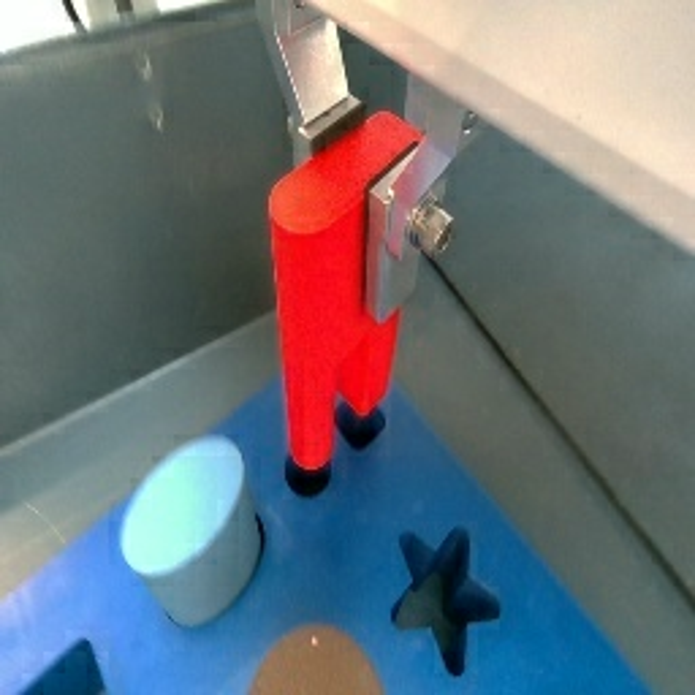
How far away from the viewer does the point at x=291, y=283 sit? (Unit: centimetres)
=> about 12.3 centimetres
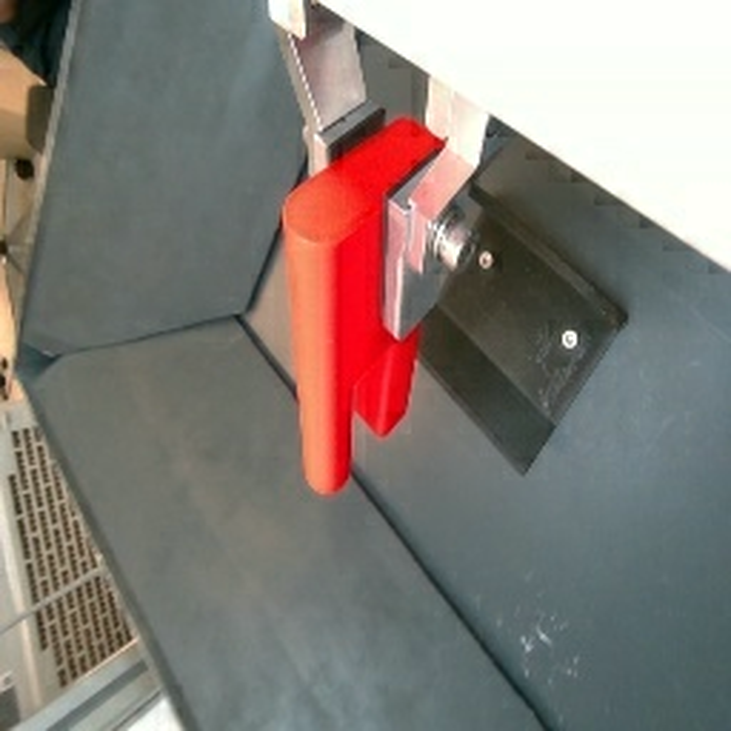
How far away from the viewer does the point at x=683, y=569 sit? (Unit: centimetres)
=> about 30.1 centimetres
